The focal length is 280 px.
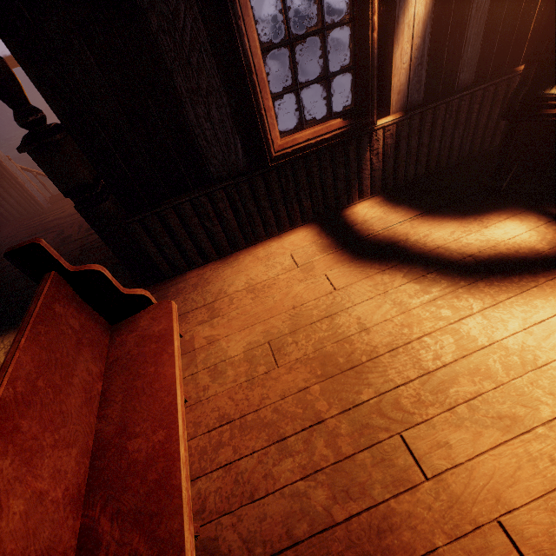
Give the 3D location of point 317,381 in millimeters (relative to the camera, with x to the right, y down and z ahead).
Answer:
(292, 766, 2051)

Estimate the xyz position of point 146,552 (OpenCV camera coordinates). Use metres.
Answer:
(-0.56, 1.17, 1.18)

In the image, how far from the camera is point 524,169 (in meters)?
3.19

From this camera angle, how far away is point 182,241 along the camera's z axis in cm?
306

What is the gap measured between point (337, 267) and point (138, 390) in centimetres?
199

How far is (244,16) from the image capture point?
204 cm

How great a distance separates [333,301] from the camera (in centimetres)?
253

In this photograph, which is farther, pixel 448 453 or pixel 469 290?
pixel 469 290

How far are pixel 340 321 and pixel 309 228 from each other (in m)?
1.39

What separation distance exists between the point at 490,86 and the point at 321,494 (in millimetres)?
4202

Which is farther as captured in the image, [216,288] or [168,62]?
[216,288]

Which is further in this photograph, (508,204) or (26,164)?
(26,164)

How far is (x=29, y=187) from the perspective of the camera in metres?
5.73

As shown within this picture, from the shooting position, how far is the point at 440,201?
3.11 m

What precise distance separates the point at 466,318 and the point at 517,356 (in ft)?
1.25

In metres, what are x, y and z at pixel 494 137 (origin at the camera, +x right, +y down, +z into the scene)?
(2.74, -1.77, 3.51)

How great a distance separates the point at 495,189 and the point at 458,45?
147 centimetres

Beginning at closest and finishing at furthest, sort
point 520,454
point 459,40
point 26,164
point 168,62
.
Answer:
point 520,454, point 168,62, point 459,40, point 26,164

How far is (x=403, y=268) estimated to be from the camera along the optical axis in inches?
102

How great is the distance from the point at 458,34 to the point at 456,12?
18 centimetres

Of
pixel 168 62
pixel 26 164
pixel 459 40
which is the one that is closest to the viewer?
pixel 168 62

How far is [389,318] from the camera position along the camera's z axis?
227cm

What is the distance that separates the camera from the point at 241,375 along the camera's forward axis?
2225mm
